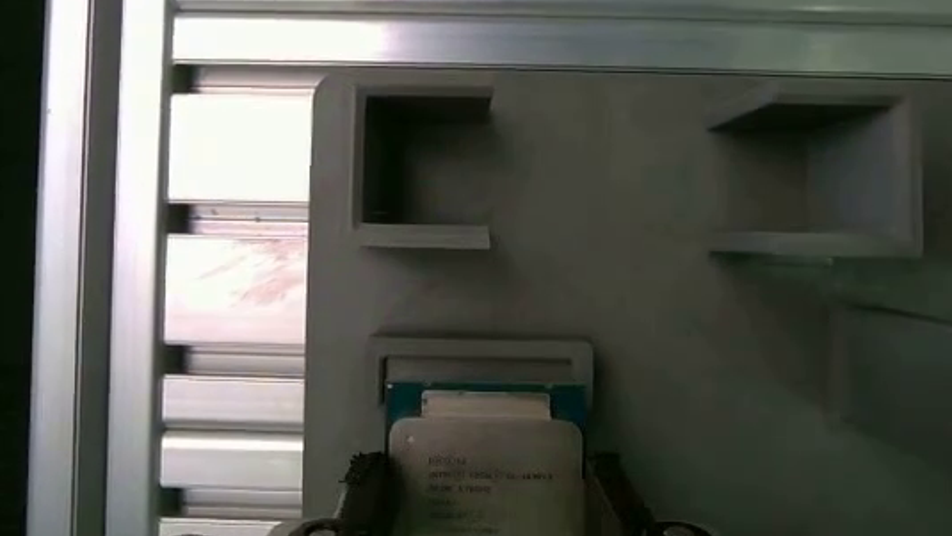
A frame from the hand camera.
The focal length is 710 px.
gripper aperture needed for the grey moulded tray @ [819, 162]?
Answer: approx. 1.9 inches
